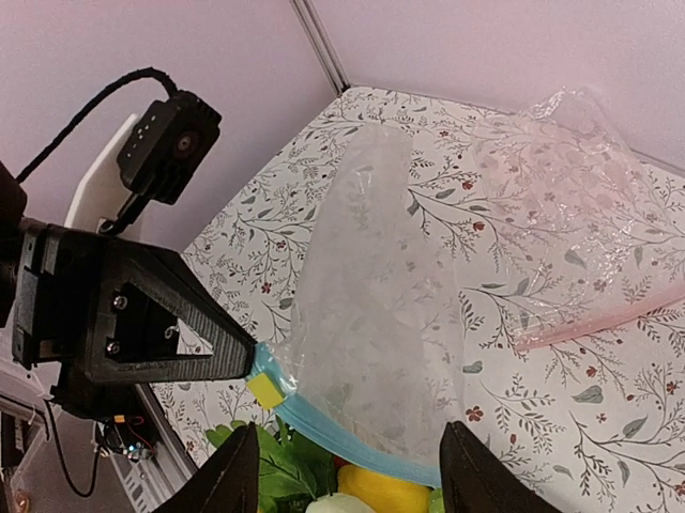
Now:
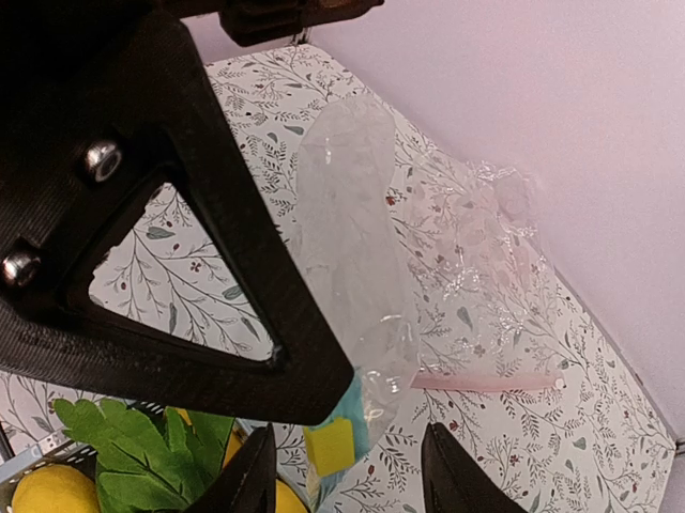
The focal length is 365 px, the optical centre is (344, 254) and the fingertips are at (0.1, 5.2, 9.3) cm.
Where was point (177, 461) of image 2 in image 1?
[288, 453]
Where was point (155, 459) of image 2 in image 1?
[277, 456]
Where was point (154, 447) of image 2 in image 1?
[272, 447]
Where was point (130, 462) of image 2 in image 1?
[263, 463]
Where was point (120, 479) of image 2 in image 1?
[262, 479]
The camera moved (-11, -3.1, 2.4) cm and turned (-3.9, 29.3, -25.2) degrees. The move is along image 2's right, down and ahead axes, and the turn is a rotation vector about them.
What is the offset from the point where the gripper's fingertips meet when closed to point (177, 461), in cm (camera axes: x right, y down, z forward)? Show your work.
Same point in image 1: (288, 453)
Lens distortion: large, but it mostly cancels out here
Without the rotation = (288, 453) rotated by (3.9, -29.3, 25.2) degrees = (-38, 378)
Shift in x = -38 - 177 = -215 px
Pixels from centre = -38 - 344 = -382 px
Depth = (focal length * move right - pixels from centre * move ahead) / shift = (365 * (-11) - (-382) * 2.4) / (-215) = (-4015 - (-916.8)) / (-215) = -3098.2 / (-215) = 14.4 cm
Right of the camera ~ -8.1 cm
Down from the camera ~ 10.0 cm
Offset = (right, down, depth) - fingertips = (-8.1, 10.0, 14.4) - (0.1, 5.2, 9.3) = (-8.2, 4.8, 5.1) cm
Between the fingers? no
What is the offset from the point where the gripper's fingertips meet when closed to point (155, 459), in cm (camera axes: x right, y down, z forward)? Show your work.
Same point in image 1: (277, 456)
Lens distortion: large, but it mostly cancels out here
Without the rotation = (277, 456) rotated by (3.9, -29.3, 25.2) degrees = (-59, 378)
Shift in x = -59 - 155 = -214 px
Pixels from centre = -59 - 344 = -403 px
Depth = (focal length * move right - pixels from centre * move ahead) / shift = (365 * (-11) - (-403) * 2.4) / (-214) = (-4015 - (-967.2)) / (-214) = -3047.8 / (-214) = 14.2 cm
Right of the camera ~ -9.1 cm
Down from the camera ~ 9.9 cm
Offset = (right, down, depth) - fingertips = (-9.1, 9.9, 14.2) - (0.1, 5.2, 9.3) = (-9.2, 4.7, 4.9) cm
Between the fingers? no
